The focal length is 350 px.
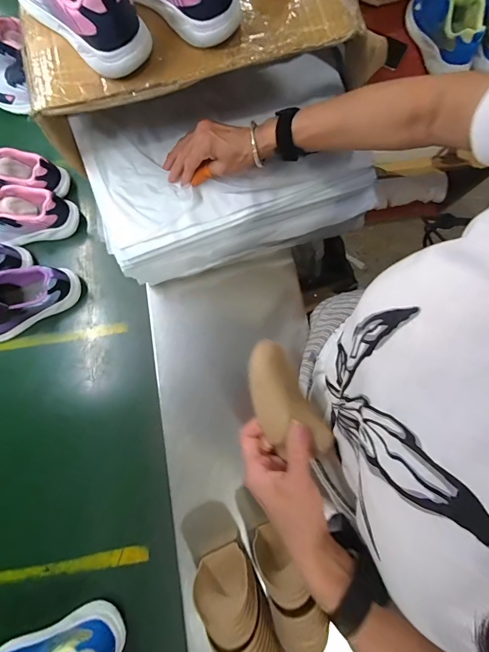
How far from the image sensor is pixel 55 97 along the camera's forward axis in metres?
0.350

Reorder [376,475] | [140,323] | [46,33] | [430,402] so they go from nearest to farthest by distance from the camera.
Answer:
[430,402], [376,475], [46,33], [140,323]

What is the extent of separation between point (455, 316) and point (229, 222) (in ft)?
1.151

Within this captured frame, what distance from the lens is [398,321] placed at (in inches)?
9.34

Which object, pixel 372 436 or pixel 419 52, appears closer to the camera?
pixel 372 436

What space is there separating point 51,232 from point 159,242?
0.858ft

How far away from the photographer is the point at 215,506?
0.564m

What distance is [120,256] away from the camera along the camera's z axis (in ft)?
1.593

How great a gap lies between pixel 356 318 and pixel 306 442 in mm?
141

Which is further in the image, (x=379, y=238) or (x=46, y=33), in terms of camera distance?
(x=379, y=238)

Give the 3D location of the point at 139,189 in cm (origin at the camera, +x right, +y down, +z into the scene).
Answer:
(-15.3, -20.0, 47.6)

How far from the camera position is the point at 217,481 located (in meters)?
0.569

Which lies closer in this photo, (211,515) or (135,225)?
(135,225)

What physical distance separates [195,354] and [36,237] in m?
0.355

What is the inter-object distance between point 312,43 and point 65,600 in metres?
0.812

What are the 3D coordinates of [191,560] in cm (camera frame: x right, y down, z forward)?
(-8.2, 33.0, 55.6)

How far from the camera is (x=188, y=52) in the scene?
36.0 cm

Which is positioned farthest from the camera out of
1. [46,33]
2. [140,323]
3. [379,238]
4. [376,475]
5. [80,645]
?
[379,238]

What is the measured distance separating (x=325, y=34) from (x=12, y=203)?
53.8cm

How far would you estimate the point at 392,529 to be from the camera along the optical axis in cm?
23.3

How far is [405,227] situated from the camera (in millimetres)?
1347

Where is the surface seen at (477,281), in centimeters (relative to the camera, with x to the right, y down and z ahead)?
(13.1, -2.8, 20.5)

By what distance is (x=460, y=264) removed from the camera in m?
0.213
